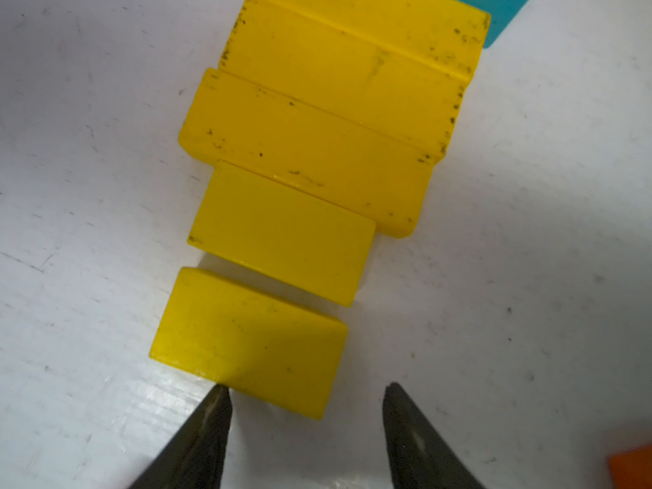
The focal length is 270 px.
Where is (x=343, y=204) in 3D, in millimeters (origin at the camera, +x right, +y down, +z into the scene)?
(6, -13, 97)

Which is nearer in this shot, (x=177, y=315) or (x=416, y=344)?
(x=177, y=315)

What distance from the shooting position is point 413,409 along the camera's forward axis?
8.3 centimetres

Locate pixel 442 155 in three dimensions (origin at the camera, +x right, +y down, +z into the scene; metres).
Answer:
(0.042, -0.030, 0.103)

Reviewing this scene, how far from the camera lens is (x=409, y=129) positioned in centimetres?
10.2

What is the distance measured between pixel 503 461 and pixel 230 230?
13.1 centimetres

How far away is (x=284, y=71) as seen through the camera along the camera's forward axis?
0.326 ft

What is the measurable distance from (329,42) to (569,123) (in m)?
0.11

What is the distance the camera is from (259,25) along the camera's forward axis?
0.327 ft

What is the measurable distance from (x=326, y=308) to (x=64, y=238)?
10.4cm

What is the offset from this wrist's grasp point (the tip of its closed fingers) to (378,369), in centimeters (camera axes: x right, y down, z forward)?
(2.6, -0.5, 1.3)

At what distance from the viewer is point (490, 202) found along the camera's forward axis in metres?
0.12

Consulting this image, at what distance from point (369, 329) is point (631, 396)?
0.11 metres

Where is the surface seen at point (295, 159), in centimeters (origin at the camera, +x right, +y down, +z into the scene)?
(-1.1, -2.8, 9.7)

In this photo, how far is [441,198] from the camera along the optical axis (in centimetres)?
11.7

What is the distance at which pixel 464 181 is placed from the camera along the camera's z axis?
11.9 centimetres

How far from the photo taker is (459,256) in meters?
0.12

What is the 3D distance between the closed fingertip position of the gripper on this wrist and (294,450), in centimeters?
2.4

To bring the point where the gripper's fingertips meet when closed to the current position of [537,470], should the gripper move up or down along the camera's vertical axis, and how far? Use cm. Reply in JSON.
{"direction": "down", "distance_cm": 3.1}

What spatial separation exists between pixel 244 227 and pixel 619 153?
0.534 feet

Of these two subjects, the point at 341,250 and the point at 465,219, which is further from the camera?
the point at 465,219

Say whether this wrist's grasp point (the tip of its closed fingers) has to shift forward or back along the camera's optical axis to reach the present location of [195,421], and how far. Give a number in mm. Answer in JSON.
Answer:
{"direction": "back", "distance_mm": 21}

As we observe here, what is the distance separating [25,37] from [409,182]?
0.538 feet

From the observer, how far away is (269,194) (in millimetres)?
95

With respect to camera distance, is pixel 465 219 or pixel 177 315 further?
pixel 465 219
